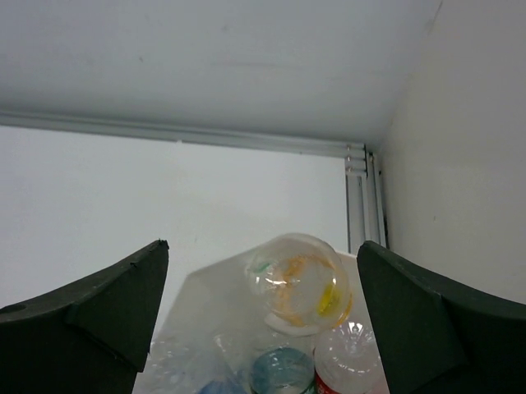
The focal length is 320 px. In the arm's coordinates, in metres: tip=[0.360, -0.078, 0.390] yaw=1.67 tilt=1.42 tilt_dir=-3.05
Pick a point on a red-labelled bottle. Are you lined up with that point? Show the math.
Red-labelled bottle: pixel (349, 361)
Spot straight below the gripper: (260, 317)
Error right in the picture ≈ 0.083 m
Error up in the picture ≈ -0.029 m
Picture right, in the arm's axes = (cos(yaw), sin(yaw)) = (cos(1.67), sin(1.67)) = (-0.099, 0.995)
Picture up, in the arm's axes = (-sin(yaw), cos(yaw)) = (-0.995, -0.099)
Move = error right × picture right + error up × picture up = 0.083 × (-0.099, 0.995) + (-0.029) × (-0.995, -0.099) = (0.021, 0.085) m
Goal = tip + move = (0.360, -0.078) + (0.021, 0.085) = (0.381, 0.007) m
Length of the move = √(0.021² + 0.085²) = 0.088 m
Lined up (within 0.02 m)? 0.088 ≥ 0.02, so no
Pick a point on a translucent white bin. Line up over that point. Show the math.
Translucent white bin: pixel (205, 304)
Spot straight below the gripper: (260, 317)
Error right in the picture ≈ -0.044 m
Error up in the picture ≈ 0.009 m
Picture right, in the arm's axes = (cos(yaw), sin(yaw)) = (cos(1.67), sin(1.67)) = (-0.099, 0.995)
Picture up, in the arm's axes = (-sin(yaw), cos(yaw)) = (-0.995, -0.099)
Move = error right × picture right + error up × picture up = -0.044 × (-0.099, 0.995) + 0.009 × (-0.995, -0.099) = (-0.005, -0.045) m
Goal = tip + move = (0.360, -0.078) + (-0.005, -0.045) = (0.355, -0.123) m
Length of the move = √((-0.005)² + (-0.045)²) = 0.045 m
Lined up before the move (within 0.02 m)? 0.045 ≥ 0.02, so no
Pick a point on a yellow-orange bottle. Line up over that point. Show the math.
Yellow-orange bottle: pixel (300, 283)
Spot straight below the gripper: (260, 317)
Error right in the picture ≈ 0.032 m
Error up in the picture ≈ 0.022 m
Picture right, in the arm's axes = (cos(yaw), sin(yaw)) = (cos(1.67), sin(1.67)) = (-0.099, 0.995)
Picture up, in the arm's axes = (-sin(yaw), cos(yaw)) = (-0.995, -0.099)
Move = error right × picture right + error up × picture up = 0.032 × (-0.099, 0.995) + 0.022 × (-0.995, -0.099) = (-0.025, 0.030) m
Goal = tip + move = (0.360, -0.078) + (-0.025, 0.030) = (0.335, -0.048) m
Length of the move = √((-0.025)² + 0.030²) = 0.039 m
Lined up before the move (within 0.02 m)? 0.039 ≥ 0.02, so no
